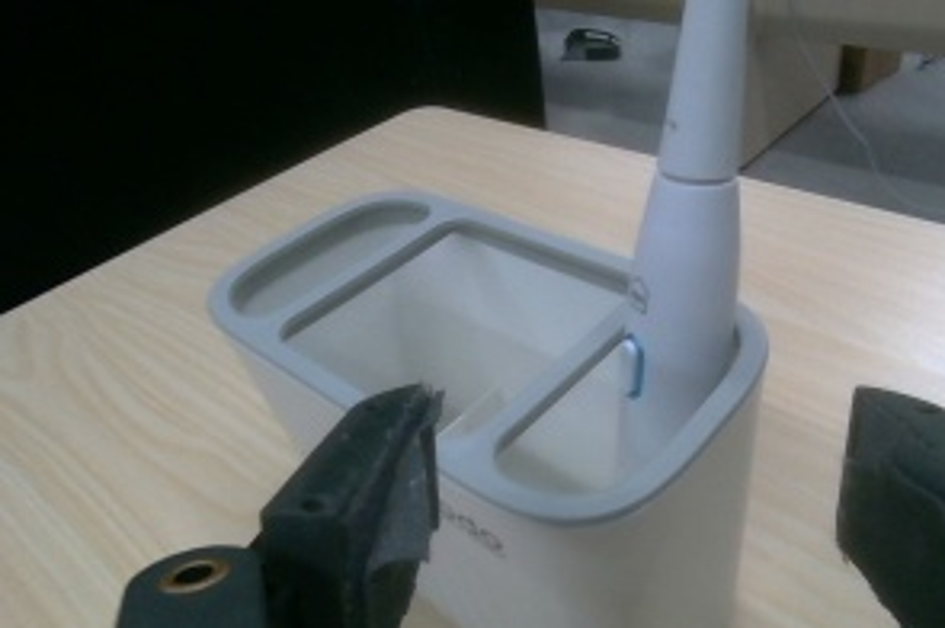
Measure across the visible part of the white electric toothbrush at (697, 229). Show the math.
Real span ≈ 1.9 cm
Edge pixels: (643, 225), (739, 232)
Span in the image = √((739 - 643)² + (232 - 225)²) = 96 px
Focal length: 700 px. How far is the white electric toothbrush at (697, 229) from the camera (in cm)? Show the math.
Depth = focal length · real span / span in the image = 700 · 1.9 / 96 = 13.9 cm
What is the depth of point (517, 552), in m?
0.140
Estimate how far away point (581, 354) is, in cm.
16.0
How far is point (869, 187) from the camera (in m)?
1.557
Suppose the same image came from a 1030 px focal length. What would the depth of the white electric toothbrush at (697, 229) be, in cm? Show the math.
Depth = focal length · real span / span in the image = 1030 · 1.9 / 96 = 20.4 cm
